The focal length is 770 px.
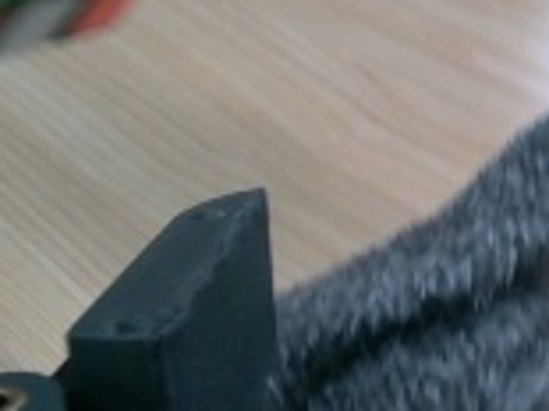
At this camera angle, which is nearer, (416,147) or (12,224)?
(12,224)

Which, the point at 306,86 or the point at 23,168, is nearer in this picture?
the point at 23,168

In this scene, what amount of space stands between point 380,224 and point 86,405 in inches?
7.96

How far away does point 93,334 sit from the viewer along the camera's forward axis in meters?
0.070

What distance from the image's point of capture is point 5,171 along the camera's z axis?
29.0 cm

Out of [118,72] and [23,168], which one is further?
[118,72]

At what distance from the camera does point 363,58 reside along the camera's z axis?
1.231ft

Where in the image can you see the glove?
[504, 373]

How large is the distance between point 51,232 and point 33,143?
55 millimetres

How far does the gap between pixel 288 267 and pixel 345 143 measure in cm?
7.9

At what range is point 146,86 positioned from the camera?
0.342 meters

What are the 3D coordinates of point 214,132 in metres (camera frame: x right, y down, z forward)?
(-0.022, -0.028, 0.313)

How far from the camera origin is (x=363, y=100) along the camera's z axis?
13.37 inches

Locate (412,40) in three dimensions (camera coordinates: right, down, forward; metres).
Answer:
(0.072, -0.085, 0.394)

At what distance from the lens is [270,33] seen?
0.393 metres

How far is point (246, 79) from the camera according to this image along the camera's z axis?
0.352 metres

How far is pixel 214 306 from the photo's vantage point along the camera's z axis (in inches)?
3.10

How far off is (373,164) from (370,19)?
14.4 cm
